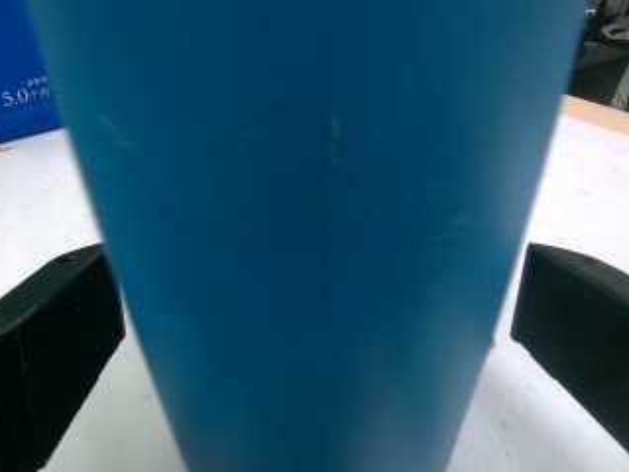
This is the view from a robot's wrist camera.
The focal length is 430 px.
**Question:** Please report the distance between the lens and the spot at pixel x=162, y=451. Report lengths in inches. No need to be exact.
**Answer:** 5

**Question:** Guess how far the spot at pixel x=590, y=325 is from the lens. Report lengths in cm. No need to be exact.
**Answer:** 8

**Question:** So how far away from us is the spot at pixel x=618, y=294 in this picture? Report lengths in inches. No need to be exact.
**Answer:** 3

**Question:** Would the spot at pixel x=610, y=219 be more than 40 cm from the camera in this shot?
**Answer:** no

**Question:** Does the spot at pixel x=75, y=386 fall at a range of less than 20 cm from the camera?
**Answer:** yes

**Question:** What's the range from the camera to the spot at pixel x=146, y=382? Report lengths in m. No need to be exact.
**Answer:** 0.15

